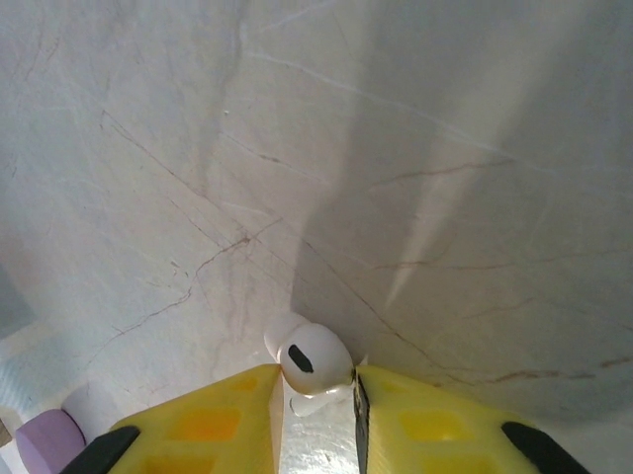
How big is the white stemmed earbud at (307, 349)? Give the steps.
Physical size ~ 2.3 cm
Edge pixels: (286, 312), (331, 390)
Apparent size = sqrt((331 - 286)**2 + (390 - 312)**2) = 90 px
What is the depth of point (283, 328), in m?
0.097
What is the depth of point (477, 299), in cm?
7.0
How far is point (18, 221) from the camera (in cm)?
17.8
